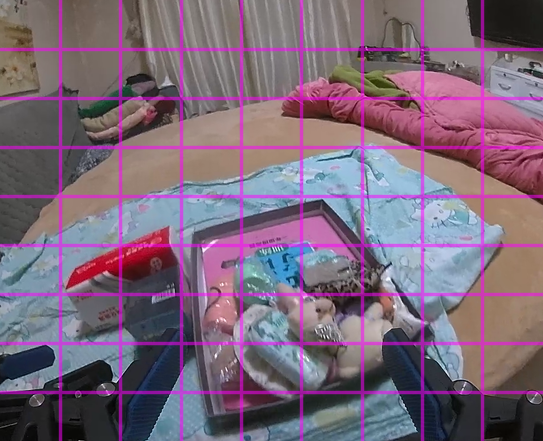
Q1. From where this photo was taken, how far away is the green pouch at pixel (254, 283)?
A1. 11.7 inches

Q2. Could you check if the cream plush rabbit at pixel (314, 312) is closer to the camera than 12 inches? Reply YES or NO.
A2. YES

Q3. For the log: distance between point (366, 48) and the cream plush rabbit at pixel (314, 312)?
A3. 135.7 inches

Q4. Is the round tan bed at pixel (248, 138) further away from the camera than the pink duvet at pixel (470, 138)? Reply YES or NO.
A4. YES

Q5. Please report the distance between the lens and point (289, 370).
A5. 7.5 inches

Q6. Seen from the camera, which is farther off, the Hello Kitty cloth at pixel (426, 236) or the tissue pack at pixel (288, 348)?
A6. the Hello Kitty cloth

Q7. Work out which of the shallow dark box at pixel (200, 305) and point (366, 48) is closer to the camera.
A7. the shallow dark box at pixel (200, 305)

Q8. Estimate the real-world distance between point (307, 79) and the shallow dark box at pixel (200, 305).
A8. 120.2 inches

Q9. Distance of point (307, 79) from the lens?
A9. 110.7 inches

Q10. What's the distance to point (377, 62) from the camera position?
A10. 101.1 inches

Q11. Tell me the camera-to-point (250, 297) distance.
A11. 11.7 inches

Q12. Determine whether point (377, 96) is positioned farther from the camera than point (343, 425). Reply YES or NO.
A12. YES

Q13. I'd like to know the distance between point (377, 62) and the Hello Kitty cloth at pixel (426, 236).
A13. 118.2 inches

